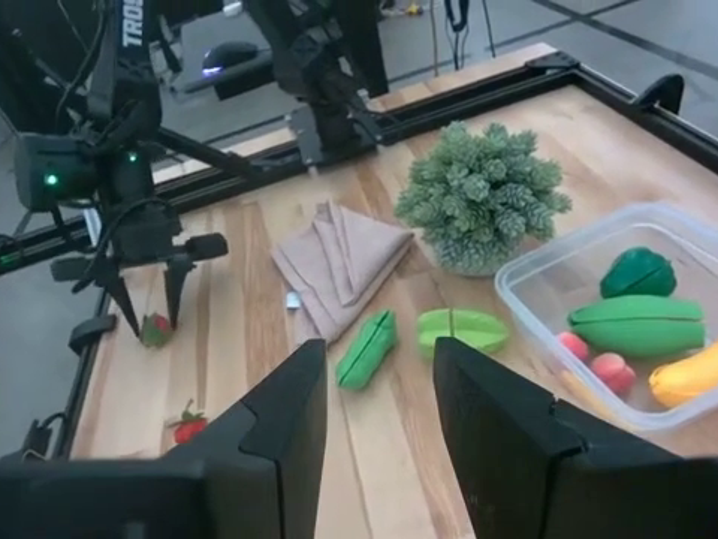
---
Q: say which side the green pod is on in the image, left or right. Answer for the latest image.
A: Right.
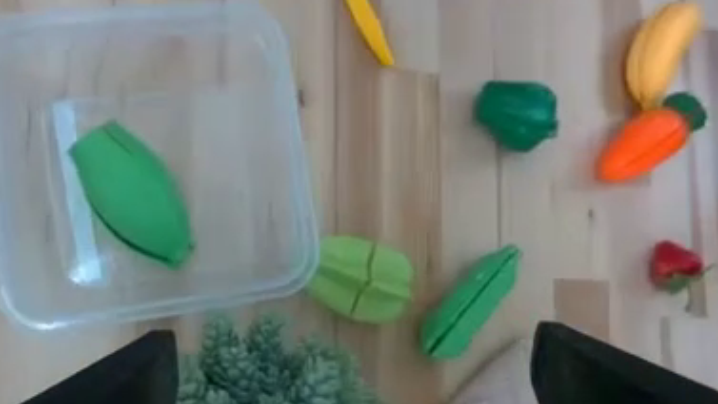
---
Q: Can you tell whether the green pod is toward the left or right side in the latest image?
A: Left.
